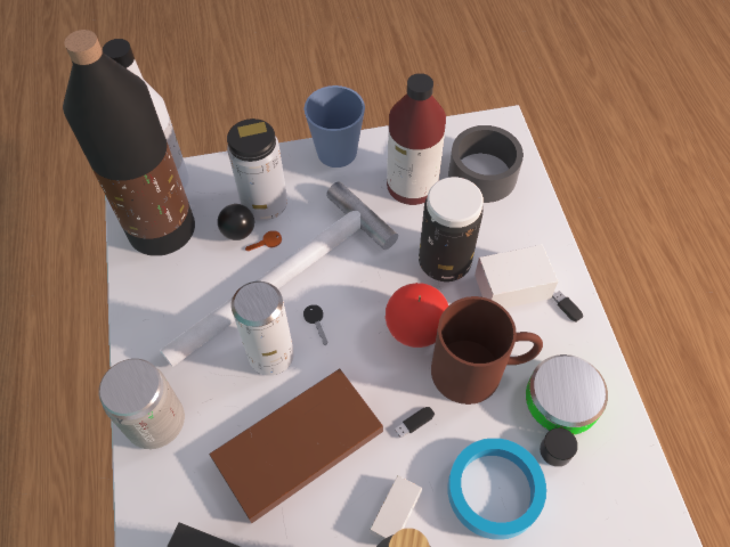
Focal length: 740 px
[INFO] the bottle at pixel (415, 141)-the spot at pixel (697, 293) closer to camera: The bottle at pixel (415, 141).
[INFO] true distance the jar at pixel (142, 403) to the key at pixel (315, 318): 23.9 cm.
[INFO] farther from lens, the jar at pixel (142, 403) or the mug at pixel (476, 342): The mug.
